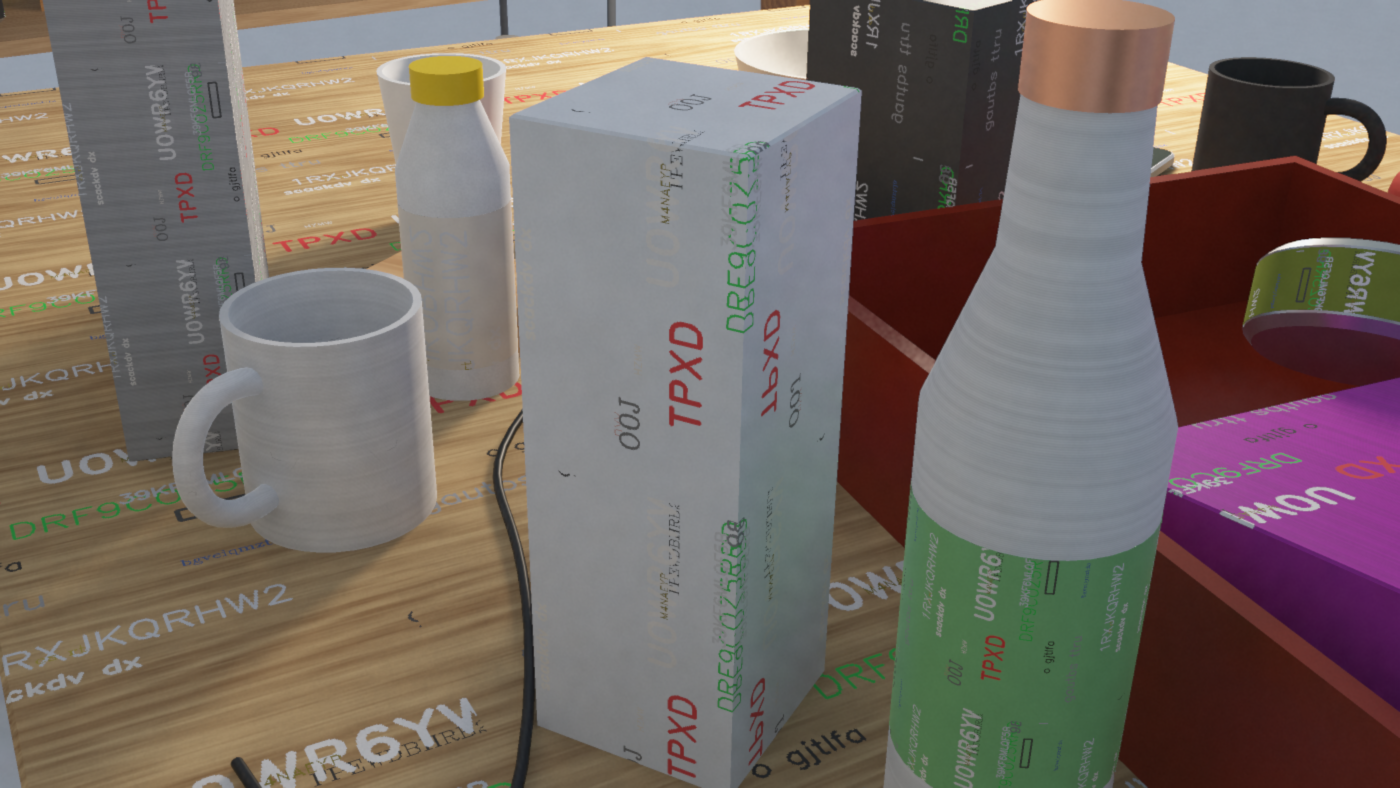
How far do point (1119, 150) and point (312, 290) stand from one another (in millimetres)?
349

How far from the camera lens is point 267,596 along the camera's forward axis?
513mm

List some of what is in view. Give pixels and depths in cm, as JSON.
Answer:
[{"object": "box", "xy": [682, 402], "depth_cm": 37.6}]

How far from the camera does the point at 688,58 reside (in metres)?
1.187

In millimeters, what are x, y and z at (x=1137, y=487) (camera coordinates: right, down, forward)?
(98, 21, 328)

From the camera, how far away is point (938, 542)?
0.346 m

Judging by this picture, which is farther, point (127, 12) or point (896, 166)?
point (896, 166)

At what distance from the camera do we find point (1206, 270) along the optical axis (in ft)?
2.398

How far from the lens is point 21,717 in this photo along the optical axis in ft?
1.491

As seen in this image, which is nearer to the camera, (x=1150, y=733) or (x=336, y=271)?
(x=1150, y=733)

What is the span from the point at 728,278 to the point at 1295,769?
19.1 centimetres

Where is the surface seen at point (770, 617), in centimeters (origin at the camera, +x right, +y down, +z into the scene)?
(2.0, 6.4, 42.2)

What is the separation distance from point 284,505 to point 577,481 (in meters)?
0.174

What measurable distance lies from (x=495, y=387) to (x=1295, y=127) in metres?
0.505

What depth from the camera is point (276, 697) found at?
1.524ft

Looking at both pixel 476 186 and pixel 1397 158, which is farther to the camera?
pixel 1397 158

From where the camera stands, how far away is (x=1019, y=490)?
32.6 centimetres

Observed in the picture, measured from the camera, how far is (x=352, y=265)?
2.577 feet
